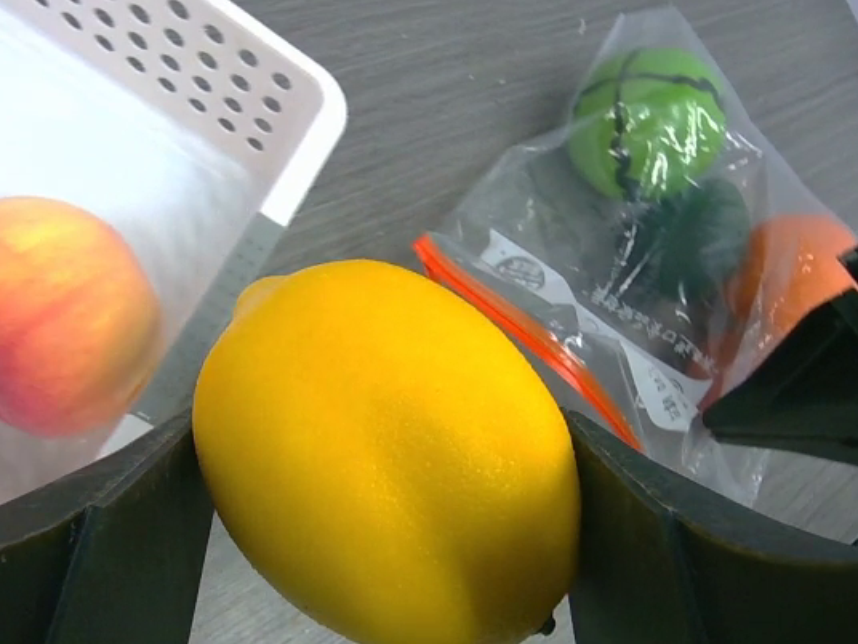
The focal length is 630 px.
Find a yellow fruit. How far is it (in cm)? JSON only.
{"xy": [384, 446], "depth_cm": 9.8}
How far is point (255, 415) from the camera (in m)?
0.103
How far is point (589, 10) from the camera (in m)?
0.425
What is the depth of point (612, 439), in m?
0.121
